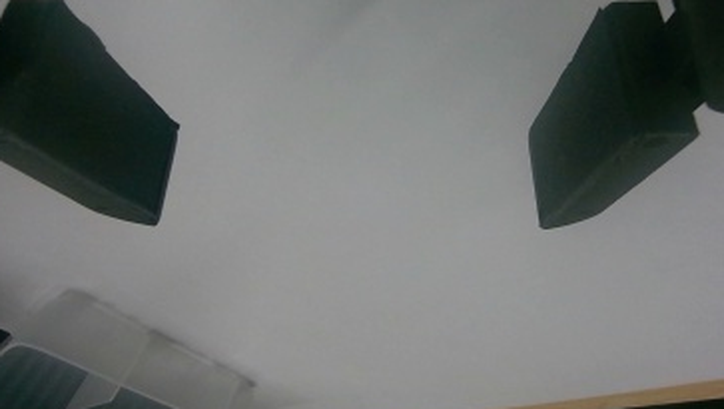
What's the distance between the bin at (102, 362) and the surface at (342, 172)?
29.7 centimetres
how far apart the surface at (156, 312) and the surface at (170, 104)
24.4 centimetres
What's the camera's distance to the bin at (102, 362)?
37.5 centimetres
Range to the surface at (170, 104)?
21.4 centimetres
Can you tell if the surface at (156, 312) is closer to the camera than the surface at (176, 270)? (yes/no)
no
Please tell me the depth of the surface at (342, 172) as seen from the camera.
22.3 centimetres
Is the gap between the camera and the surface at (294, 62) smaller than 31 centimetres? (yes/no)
yes
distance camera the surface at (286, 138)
21.4 centimetres
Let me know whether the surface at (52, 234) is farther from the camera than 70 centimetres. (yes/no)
no
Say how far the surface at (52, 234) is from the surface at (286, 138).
23.0 centimetres
